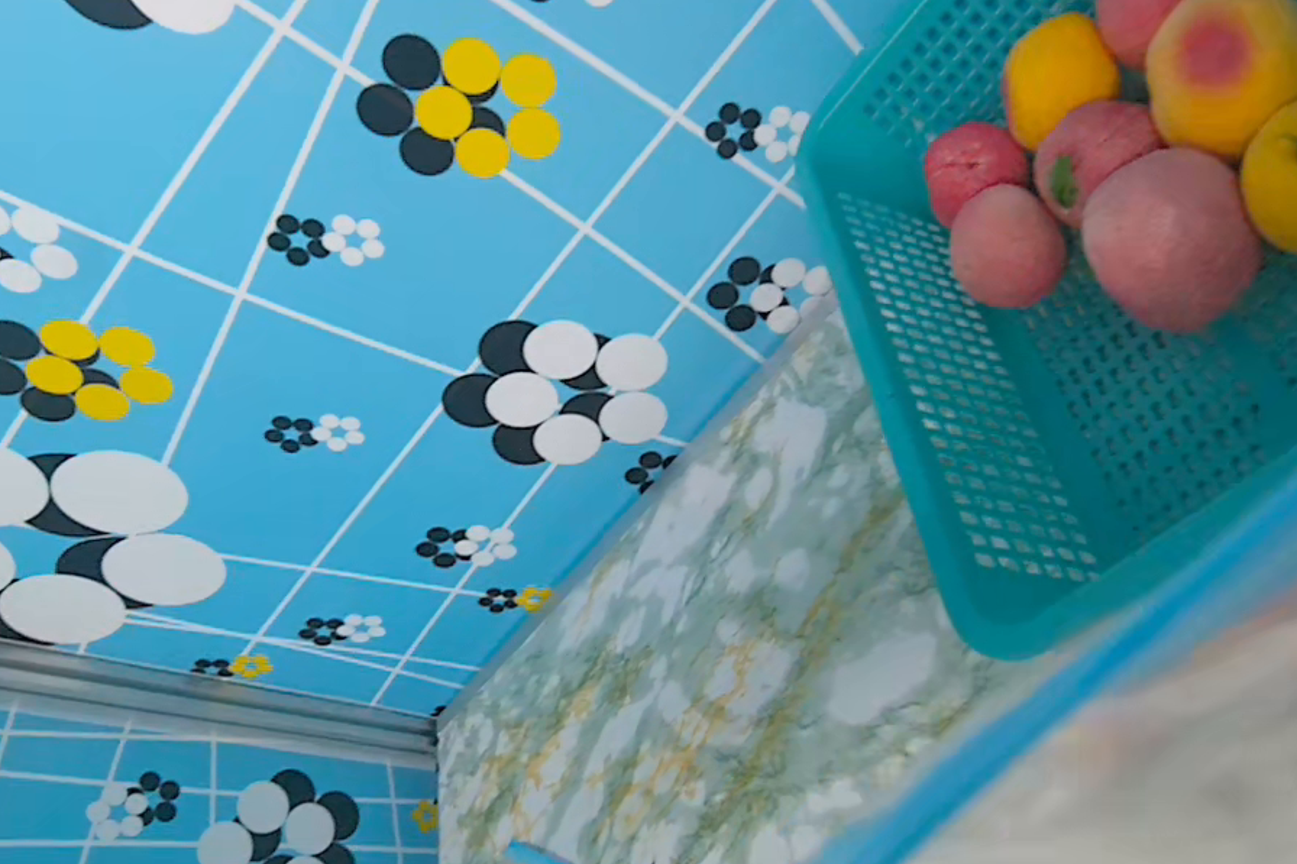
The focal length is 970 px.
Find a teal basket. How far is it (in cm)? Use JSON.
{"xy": [1087, 439], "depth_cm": 49.2}
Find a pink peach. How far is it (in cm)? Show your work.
Position in the image: (1174, 246)
Edge pixels: (1136, 161), (1209, 326)
Size in pixels = √((1209 − 1136)² + (326 − 161)²) = 180 px
Actual size ≈ 7.5 cm
Distance = focal length × actual size / size in pixels = 970 × 7.5 / 180 = 40.4 cm
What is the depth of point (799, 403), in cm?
68.2
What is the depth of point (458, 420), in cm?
74.9
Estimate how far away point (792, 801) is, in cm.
57.1
